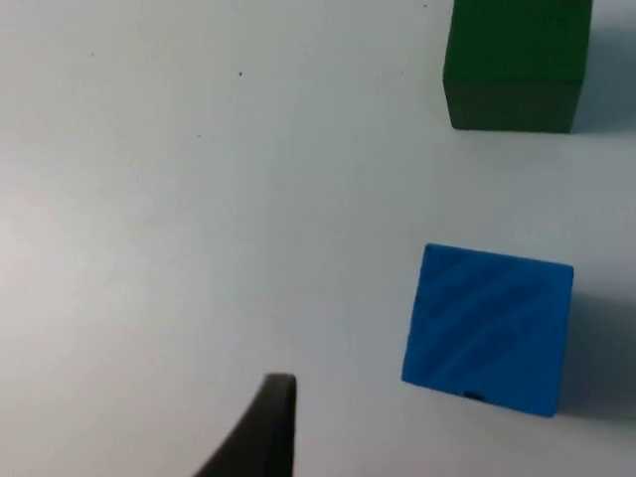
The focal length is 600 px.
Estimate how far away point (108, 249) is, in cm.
31.3
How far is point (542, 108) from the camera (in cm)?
24.2
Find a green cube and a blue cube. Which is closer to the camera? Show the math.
Green cube: at (515, 64), depth ≈ 22.3 cm
Blue cube: at (488, 328), depth ≈ 19.6 cm
Compare the depths: 19.6 < 22.3
Closer to the camera: blue cube
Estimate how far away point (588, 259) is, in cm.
24.6
